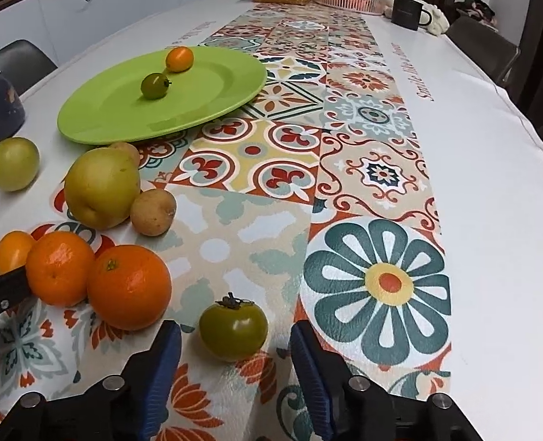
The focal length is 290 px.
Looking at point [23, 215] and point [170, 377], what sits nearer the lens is point [170, 377].
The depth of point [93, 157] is fourteen centimetres.
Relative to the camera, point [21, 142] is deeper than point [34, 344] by six centimetres.
